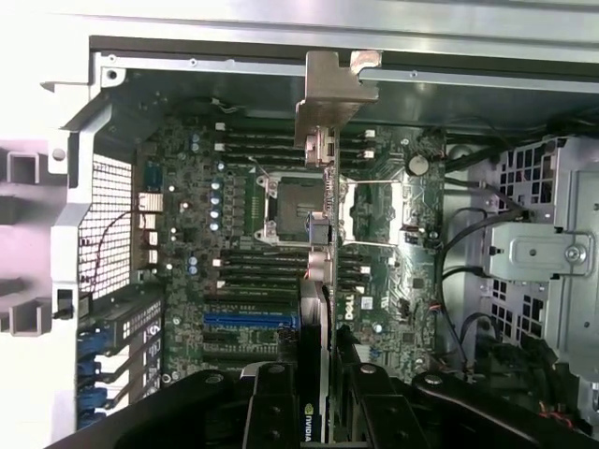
Input: Estimate how far from the lens the spot at pixel column 98, row 20 is.
Output: 0.387 meters
Input: From where this photo was taken, how far away is the socket at pixel column 282, row 210?
Output: 0.377 meters
Input: What is the distance between the camera and the gpu at pixel column 318, row 282?
Output: 0.157 meters
Input: Quick check: how far is the socket at pixel column 282, row 210 from the spot at pixel column 501, row 325?
Output: 0.253 meters
Input: Guess how far the spot at pixel column 501, row 325 is from the lens.
Output: 0.375 meters
Input: Is it the spot at pixel column 18, row 267 or the spot at pixel column 321, row 332 that's closer to the camera?
Output: the spot at pixel column 321, row 332
Input: Give me the depth of the spot at pixel column 545, row 39.
Output: 0.388 meters
